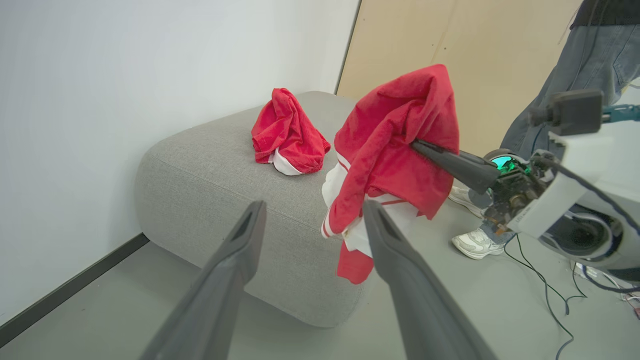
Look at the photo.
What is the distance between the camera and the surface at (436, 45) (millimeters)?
Close to 1335 mm.
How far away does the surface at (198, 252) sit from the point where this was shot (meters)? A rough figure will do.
The camera is 0.50 m from the surface at (198, 252).
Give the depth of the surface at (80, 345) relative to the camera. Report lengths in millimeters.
Roughly 435 mm from the viewpoint.
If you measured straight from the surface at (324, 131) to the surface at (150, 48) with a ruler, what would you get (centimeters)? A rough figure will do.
Roughly 43 cm.
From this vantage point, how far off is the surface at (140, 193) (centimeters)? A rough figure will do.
50 cm.
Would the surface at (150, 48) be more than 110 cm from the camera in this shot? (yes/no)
no
